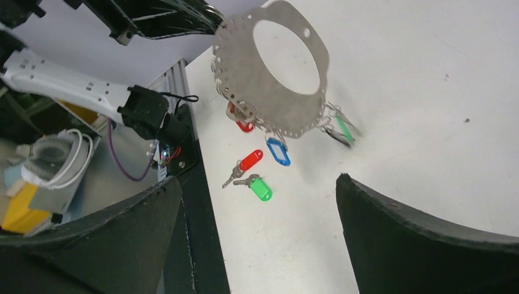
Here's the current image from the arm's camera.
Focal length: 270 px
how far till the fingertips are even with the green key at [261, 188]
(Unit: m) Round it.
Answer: Only counting the approach direction, the green key at [261, 188] is forward of the fingertip plane by 0.14 m.
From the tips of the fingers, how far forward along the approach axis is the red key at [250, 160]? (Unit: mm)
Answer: The fingertips would draw level with the red key at [250, 160] after a forward move of 199 mm.
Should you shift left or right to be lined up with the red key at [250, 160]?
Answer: The side of the gripper that the red key at [250, 160] is on is the left.
